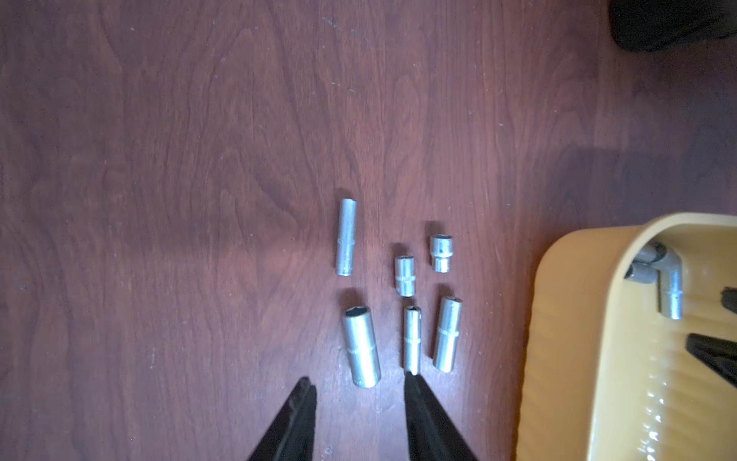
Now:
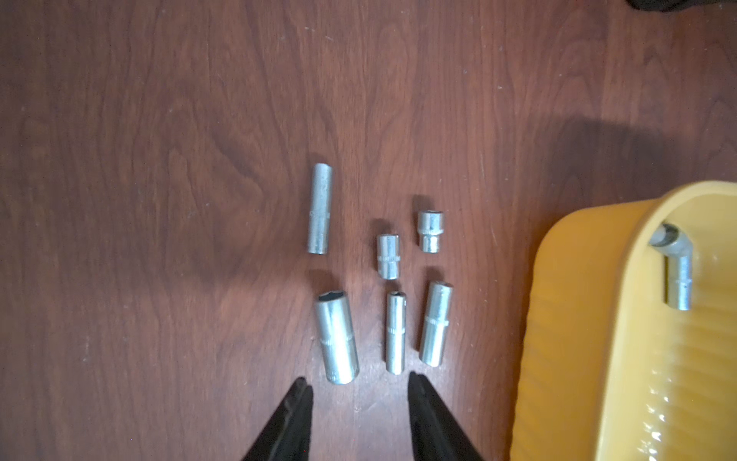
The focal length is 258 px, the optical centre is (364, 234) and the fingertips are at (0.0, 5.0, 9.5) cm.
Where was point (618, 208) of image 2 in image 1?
[607, 231]
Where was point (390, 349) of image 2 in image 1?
[407, 356]
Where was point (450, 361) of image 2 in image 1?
[460, 367]
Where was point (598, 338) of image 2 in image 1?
[589, 347]
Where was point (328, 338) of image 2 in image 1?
[354, 348]
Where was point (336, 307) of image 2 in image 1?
[361, 321]
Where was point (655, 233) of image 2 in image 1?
[640, 254]
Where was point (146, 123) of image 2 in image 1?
[201, 169]
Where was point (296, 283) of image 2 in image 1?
[325, 299]
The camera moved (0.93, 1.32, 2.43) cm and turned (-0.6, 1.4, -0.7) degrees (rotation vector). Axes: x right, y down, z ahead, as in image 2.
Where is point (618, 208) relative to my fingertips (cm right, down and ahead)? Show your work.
Same point in image 1: (607, 231)
Lens distortion: small
Without the rotation = (607, 231) rotated by (0.6, -1.4, 0.7) degrees = (595, 231)
Disparity in x = 595 - 618 = -23 px
Pixels from centre = 595 - 364 = 231 px
Depth = (focal length * move right - pixels from centre * move ahead) / disparity = (258 * 0.93 - 231 * 2.43) / (-23) = (239.94 - 561.33) / (-23) = -321.39 / (-23) = 14.0 cm
Right of the camera = (x - centre x) * depth / focal length = (618 - 364) * 14.0 / 258 = 13.8 cm
Down from the camera = (y - centre y) * depth / focal length = (208 - 234) * 14.0 / 258 = -1.4 cm
Offset = (right, down, depth) - fingertips = (13.8, -1.4, 14.0) - (0.0, 5.0, 9.5) = (13.8, -6.4, 4.5) cm
Between the fingers? no
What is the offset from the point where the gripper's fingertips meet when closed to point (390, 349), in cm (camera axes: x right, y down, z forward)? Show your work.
Same point in image 1: (407, 356)
Lens distortion: small
Without the rotation = (407, 356) rotated by (0.6, -1.4, 0.7) degrees = (399, 353)
Disparity in x = 399 - 390 = 9 px, too small to triangulate
Estimated depth ~ 16.1 cm
Right of the camera ~ 1.7 cm
Down from the camera ~ 6.7 cm
Offset = (right, down, depth) - fingertips = (1.7, 6.7, 16.1) - (0.0, 5.0, 9.5) = (1.7, 1.7, 6.6) cm
Between the fingers? no
